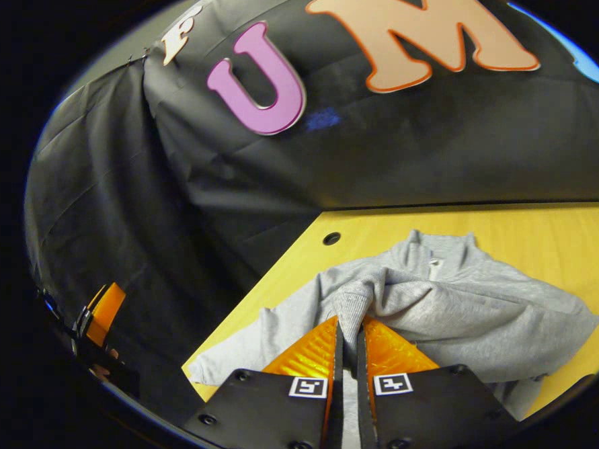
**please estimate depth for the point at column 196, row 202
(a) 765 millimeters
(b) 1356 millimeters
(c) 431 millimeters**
(a) 765 millimeters

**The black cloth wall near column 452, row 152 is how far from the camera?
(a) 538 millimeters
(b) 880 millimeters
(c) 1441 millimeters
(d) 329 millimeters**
(d) 329 millimeters

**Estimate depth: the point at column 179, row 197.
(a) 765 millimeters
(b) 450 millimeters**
(a) 765 millimeters

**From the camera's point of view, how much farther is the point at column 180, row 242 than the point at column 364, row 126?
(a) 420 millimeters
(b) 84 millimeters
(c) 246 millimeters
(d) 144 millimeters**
(a) 420 millimeters

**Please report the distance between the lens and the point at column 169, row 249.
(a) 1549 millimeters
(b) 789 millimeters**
(b) 789 millimeters

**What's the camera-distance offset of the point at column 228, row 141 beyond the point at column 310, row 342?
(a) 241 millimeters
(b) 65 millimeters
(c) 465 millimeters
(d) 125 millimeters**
(c) 465 millimeters

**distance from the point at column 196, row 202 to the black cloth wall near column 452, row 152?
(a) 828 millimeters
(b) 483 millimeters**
(a) 828 millimeters

